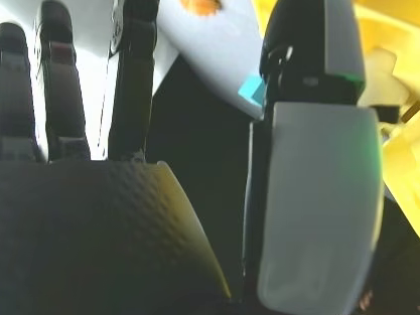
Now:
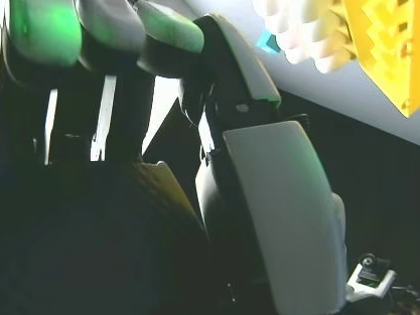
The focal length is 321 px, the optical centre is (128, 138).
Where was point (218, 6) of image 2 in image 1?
[199, 40]
